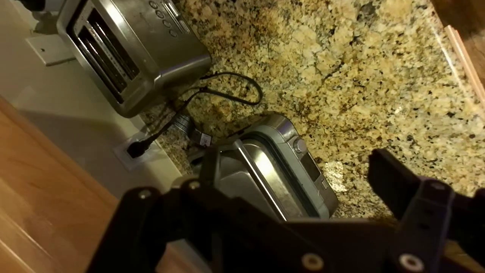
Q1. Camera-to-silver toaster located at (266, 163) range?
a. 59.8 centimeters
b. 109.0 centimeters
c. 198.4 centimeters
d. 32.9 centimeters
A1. a

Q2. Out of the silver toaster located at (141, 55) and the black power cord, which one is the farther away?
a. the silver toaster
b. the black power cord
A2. b

